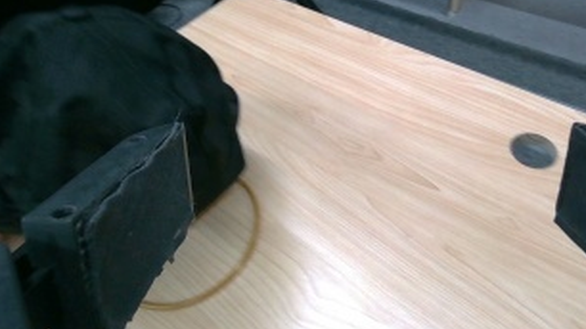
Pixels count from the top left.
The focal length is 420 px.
(1) With view-space z negative in front of the camera, would the disc or the cap at pixel 77,104 have a z of greater magnitude? Answer the disc or the cap at pixel 77,104.
Solution: the disc
(2) Suppose this picture is shown in a mirrored, selfie-style preview. Does the disc appear on the right or left side of the cap at pixel 77,104?
Solution: left
(3) Suppose two grippers wait at opposite side edges of the image. Which one, left or right, has the shorter reach to the cap at pixel 77,104?
Solution: left
